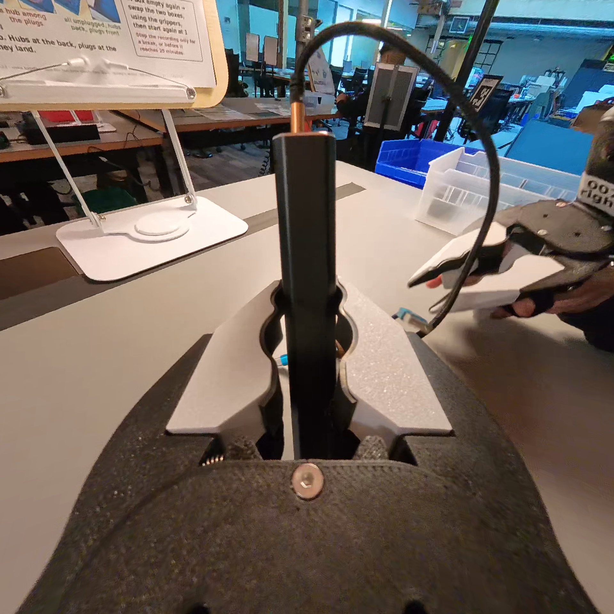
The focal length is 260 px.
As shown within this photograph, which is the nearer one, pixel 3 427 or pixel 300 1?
pixel 3 427

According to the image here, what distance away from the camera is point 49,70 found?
26.7 centimetres

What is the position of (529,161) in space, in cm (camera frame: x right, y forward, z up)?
(61.3, 71.1, 40.0)

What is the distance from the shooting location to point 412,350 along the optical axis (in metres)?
0.087

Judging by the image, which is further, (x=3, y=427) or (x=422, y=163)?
(x=422, y=163)

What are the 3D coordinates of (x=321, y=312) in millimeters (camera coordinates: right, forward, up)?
(6, 115, -2)

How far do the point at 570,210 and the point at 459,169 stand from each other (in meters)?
0.446

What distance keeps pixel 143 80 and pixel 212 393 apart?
16.98 inches

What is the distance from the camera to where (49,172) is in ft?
3.741

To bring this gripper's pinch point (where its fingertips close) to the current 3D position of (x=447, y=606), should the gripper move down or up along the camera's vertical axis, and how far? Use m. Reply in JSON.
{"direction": "down", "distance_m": 0.059}

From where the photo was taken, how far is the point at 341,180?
2.102 ft

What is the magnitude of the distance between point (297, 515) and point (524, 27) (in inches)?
320.56

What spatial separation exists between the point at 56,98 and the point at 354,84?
473.1 cm

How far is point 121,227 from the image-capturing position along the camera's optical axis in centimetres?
37.4

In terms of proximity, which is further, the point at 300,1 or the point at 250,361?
the point at 300,1

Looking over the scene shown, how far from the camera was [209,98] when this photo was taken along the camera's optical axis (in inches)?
14.89

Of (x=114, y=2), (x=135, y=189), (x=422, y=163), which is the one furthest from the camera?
(x=135, y=189)

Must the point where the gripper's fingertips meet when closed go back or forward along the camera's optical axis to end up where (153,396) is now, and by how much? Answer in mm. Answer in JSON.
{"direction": "back", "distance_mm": 81}

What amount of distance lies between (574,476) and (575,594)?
24.7cm

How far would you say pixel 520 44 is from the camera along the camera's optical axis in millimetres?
4919

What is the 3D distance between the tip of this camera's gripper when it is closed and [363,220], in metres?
0.384

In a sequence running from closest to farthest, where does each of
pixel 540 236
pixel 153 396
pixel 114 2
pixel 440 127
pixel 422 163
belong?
1. pixel 153 396
2. pixel 540 236
3. pixel 114 2
4. pixel 422 163
5. pixel 440 127

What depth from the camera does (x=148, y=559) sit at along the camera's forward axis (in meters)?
0.041

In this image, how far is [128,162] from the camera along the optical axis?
1308mm

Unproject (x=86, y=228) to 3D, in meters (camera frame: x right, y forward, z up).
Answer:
(-0.316, 0.369, 0.112)

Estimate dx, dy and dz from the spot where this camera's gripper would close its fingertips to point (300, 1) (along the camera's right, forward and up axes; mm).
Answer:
(-13, 347, 578)

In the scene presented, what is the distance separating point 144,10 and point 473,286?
1.517ft
